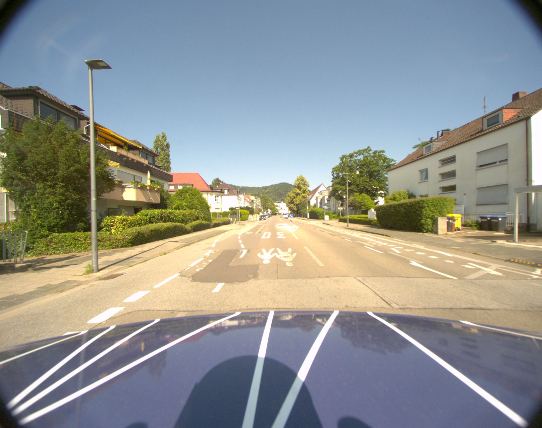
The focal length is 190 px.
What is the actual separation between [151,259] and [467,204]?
23.7 metres

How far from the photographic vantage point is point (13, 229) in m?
8.63

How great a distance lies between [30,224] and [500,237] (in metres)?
21.9

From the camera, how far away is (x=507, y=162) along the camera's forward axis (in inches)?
535

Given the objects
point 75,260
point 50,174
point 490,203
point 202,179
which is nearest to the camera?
point 75,260

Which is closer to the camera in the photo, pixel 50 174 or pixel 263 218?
pixel 50 174

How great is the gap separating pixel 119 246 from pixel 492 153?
2543 centimetres

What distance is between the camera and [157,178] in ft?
66.6

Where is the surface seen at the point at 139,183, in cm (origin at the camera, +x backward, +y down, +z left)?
(-1769, -303, 1228)

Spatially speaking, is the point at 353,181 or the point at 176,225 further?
the point at 353,181

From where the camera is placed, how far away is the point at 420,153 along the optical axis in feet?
71.8

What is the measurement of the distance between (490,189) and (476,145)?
3786mm

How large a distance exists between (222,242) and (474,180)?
20889mm

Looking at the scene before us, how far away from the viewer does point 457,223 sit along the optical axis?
45.3 ft

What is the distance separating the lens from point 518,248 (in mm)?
7048

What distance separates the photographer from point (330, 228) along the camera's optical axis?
1651cm

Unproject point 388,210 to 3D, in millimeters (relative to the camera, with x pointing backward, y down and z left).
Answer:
(-17008, -482, -10407)

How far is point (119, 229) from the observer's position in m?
10.1

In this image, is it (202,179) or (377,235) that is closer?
(377,235)

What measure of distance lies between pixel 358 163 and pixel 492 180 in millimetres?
28429

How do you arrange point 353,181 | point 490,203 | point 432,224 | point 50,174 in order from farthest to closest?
point 353,181
point 490,203
point 432,224
point 50,174

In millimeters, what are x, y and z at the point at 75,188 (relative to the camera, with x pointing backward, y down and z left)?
(-8880, -1303, 9164)

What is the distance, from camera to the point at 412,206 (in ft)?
45.5
